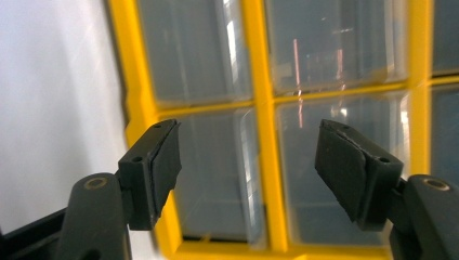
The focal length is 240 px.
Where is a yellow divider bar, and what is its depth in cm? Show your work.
Location: (279, 226)
Edge pixels: (258, 126), (275, 124)
Apparent size = sqrt((275 - 258)^2 + (126 - 124)^2) = 17 px
Actual size: about 1.2 cm
Depth = focal length * actual size / apparent size = 240 * 1.2 / 17 = 16.9 cm
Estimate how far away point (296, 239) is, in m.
0.187
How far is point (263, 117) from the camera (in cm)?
16.7
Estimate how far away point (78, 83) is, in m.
0.154
